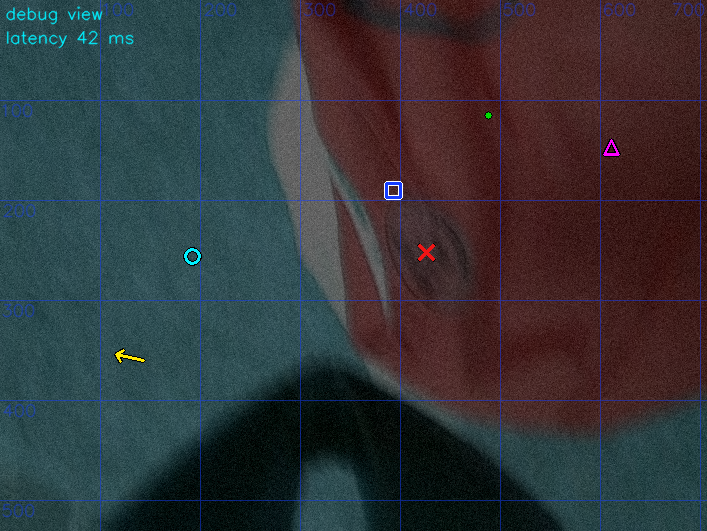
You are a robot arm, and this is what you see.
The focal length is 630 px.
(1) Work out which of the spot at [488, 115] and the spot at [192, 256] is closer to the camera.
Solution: The spot at [488, 115]
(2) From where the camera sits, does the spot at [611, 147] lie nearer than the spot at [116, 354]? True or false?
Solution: True
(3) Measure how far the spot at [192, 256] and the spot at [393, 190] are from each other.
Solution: 114 mm
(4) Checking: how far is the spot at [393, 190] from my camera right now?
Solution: 191 mm
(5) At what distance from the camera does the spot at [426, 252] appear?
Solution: 189 mm
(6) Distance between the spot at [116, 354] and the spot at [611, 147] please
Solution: 219 mm
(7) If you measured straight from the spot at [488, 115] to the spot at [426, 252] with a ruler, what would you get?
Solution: 49 mm
